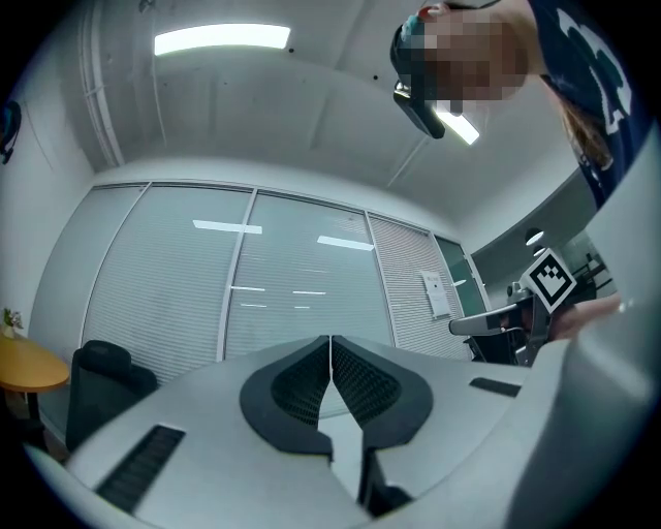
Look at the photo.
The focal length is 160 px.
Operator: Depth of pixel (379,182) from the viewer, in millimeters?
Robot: 2150 millimeters.
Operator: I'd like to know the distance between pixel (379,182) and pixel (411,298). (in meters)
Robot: 1.765 meters.
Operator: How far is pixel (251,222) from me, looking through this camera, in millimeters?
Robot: 1083 millimeters.
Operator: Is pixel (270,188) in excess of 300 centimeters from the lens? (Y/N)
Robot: N.
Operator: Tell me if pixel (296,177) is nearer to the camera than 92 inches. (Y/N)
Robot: Y.
